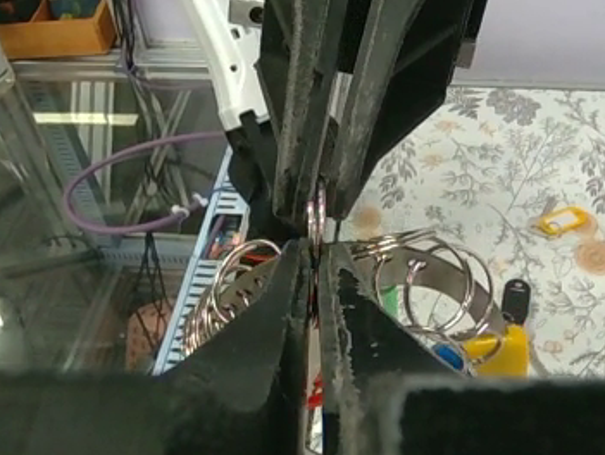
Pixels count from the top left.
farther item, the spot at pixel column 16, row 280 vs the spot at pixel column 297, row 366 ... The spot at pixel column 16, row 280.
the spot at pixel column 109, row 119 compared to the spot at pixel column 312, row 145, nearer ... The spot at pixel column 312, row 145.
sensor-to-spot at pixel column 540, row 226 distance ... 624 mm.
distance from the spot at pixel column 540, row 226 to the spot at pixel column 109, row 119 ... 494 mm.
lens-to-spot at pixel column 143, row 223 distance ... 671 mm.
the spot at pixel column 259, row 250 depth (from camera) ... 622 mm.
